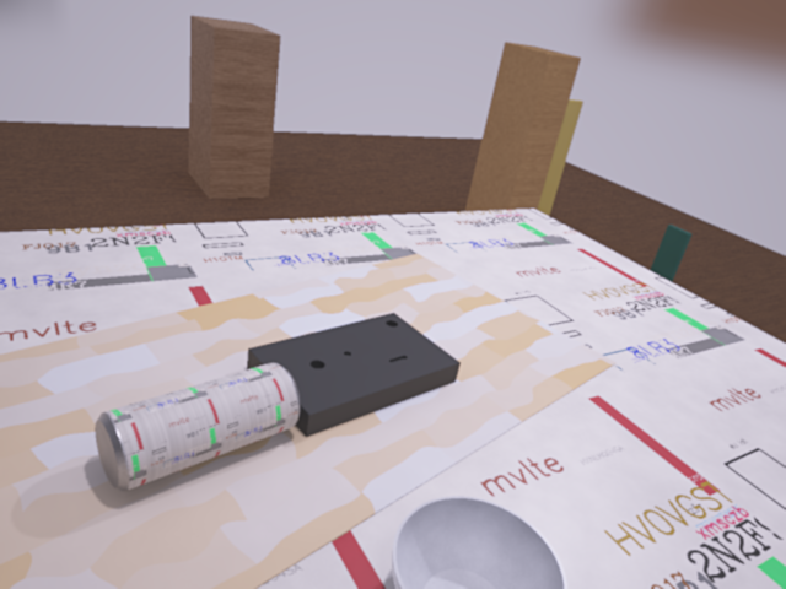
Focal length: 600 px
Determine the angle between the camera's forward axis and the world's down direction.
63 degrees
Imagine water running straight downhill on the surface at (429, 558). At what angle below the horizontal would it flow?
46 degrees
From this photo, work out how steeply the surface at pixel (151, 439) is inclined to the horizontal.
48 degrees
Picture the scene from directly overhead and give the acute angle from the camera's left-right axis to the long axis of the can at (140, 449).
41 degrees
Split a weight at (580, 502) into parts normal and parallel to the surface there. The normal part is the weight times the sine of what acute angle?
90 degrees
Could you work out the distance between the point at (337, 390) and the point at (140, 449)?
16 cm
